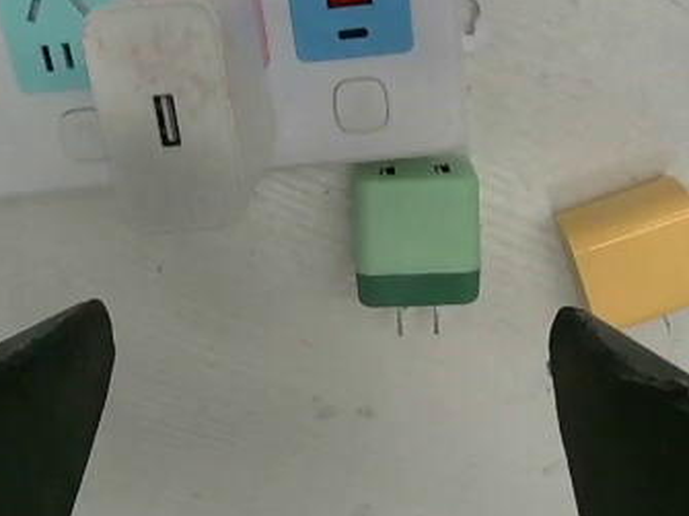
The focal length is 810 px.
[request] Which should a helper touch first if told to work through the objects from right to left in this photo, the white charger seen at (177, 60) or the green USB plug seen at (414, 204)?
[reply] the green USB plug
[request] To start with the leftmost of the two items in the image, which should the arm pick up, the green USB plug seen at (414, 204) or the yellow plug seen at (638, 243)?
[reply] the green USB plug
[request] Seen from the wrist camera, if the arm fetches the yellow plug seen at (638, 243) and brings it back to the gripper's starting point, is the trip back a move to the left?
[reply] yes
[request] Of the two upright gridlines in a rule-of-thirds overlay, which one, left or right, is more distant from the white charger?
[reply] right
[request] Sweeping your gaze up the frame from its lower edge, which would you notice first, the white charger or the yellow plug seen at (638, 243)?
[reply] the yellow plug
